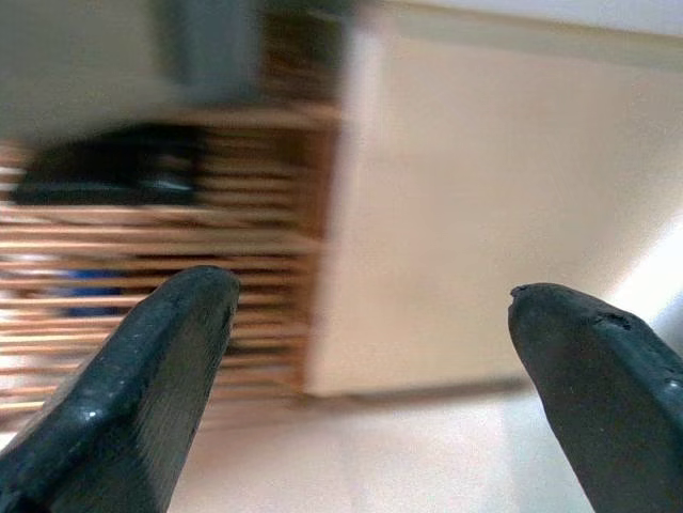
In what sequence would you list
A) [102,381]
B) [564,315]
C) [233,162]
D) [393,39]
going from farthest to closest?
[233,162], [393,39], [564,315], [102,381]

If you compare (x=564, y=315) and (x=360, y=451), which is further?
(x=360, y=451)

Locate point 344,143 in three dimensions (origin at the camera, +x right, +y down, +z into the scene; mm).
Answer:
(2, -113, 455)

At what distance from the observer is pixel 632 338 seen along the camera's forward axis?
0.225 ft

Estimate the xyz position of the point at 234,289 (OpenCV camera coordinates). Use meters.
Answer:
(-0.024, 0.009, 0.098)

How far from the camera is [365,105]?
416mm

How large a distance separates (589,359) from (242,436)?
2.814 ft

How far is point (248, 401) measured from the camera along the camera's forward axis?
2.861 feet

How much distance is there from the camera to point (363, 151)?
1.496 ft

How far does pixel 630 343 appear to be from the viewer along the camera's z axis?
0.068 metres

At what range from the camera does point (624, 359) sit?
66 millimetres

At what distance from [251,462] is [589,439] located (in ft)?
2.747

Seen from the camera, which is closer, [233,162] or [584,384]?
[584,384]

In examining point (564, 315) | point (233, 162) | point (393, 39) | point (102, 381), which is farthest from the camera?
point (233, 162)

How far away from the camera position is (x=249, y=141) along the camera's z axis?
68.0 centimetres

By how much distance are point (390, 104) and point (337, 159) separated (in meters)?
0.090

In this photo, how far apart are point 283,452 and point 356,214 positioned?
0.527 metres

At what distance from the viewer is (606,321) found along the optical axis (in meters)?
0.073

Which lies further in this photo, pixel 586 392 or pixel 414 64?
pixel 414 64

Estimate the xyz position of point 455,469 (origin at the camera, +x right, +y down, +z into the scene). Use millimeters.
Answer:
(212, 408, 807)

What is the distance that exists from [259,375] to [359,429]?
221 millimetres

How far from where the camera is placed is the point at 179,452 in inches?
2.93

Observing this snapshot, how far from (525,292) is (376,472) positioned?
0.803 meters
